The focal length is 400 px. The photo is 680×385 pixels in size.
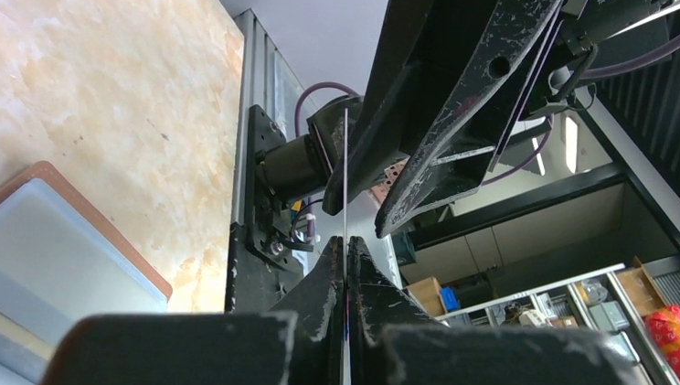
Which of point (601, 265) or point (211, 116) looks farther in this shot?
point (601, 265)

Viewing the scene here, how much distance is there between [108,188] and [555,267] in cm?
462.5

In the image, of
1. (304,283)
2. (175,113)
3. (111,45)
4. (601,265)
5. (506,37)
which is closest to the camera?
(304,283)

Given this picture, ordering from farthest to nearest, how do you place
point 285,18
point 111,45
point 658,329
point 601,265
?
point 601,265
point 658,329
point 285,18
point 111,45

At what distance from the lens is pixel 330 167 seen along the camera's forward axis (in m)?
0.380

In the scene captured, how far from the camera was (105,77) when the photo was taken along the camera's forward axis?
0.267 meters

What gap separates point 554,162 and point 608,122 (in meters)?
0.664

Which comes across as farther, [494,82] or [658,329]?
[658,329]

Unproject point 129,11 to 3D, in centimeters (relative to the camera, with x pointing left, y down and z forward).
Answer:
(17.0, -14.6, 31.8)

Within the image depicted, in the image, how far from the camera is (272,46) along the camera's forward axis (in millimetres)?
643

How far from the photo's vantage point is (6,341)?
152 mm

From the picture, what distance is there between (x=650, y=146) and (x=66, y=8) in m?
4.899

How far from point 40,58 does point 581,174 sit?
185.63 inches

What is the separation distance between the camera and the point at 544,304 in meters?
3.575

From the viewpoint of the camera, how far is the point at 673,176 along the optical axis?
3.690m

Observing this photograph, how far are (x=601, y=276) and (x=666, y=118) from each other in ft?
5.173

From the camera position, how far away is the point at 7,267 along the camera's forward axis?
0.160 metres

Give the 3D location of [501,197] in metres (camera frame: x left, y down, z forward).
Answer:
(-1.809, 0.050, 4.383)

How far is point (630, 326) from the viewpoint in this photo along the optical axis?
10.187 feet

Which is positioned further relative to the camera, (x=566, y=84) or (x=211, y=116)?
(x=211, y=116)

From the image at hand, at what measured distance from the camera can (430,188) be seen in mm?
174

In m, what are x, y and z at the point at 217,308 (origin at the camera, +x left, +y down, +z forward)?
(0.090, 0.085, 0.291)

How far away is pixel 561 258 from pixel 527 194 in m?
0.756
